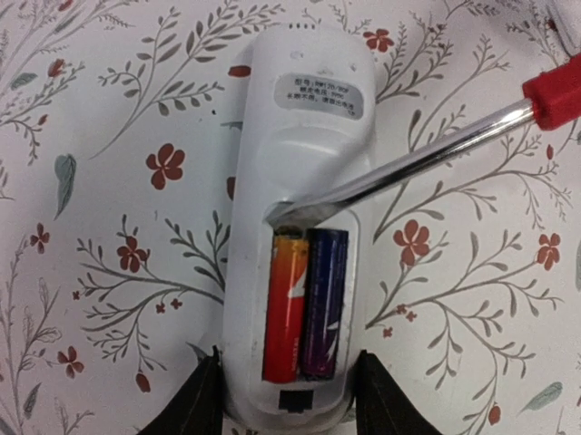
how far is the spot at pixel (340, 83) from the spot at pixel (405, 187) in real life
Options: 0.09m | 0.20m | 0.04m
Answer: 0.04m
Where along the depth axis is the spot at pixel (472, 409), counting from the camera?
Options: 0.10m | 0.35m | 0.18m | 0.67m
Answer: 0.10m
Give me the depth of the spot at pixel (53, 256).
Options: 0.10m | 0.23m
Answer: 0.10m
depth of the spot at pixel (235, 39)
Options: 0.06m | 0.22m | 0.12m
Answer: 0.12m
